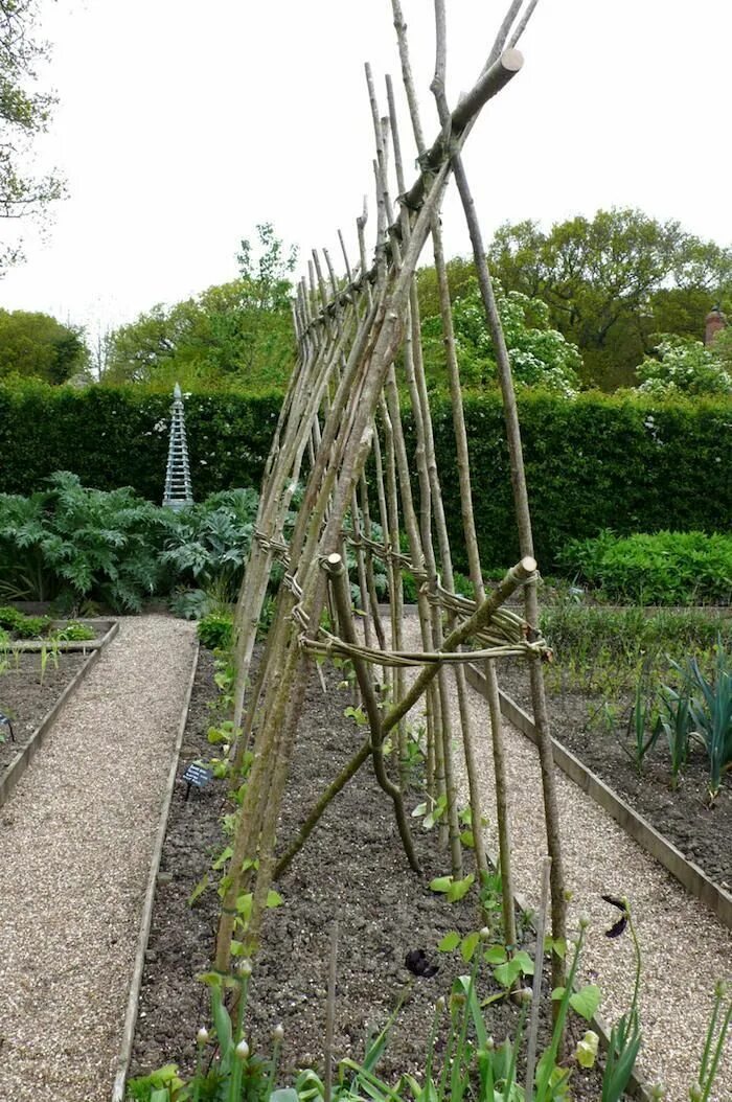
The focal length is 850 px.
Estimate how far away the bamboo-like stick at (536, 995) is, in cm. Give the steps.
Endpoints: (547, 857), (527, 1101)
Physical span ≈ 33.8 cm
Span in the image = sqrt((547 - 527)^2 + (1101 - 857)^2) = 245 px
Distance = focal length * physical span / span in the image = 850 * 33.8 / 245 = 117.3 cm
